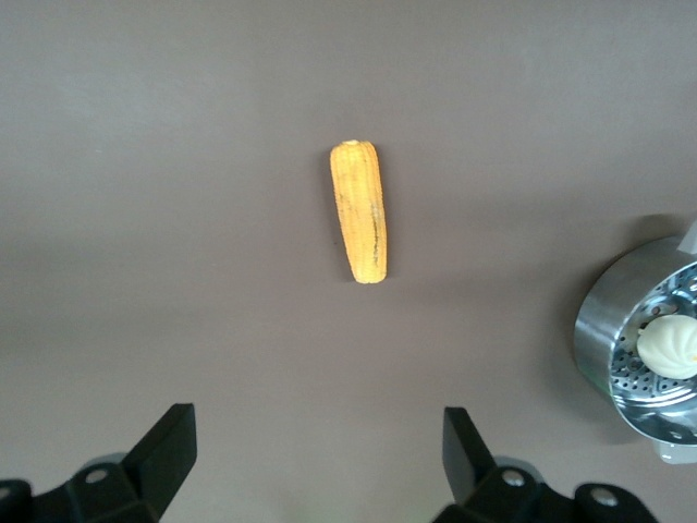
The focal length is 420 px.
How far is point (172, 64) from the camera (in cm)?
43.6
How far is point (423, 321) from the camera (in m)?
0.53
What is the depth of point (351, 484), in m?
0.59
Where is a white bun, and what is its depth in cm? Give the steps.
Pixel: (665, 345)
Edges: (666, 315), (666, 377)
Apparent size = 377 − 315 = 62 px
Actual size ≈ 7.6 cm
Depth = focal length × actual size ÷ apparent size = 420 × 7.6 ÷ 62 = 51.5 cm
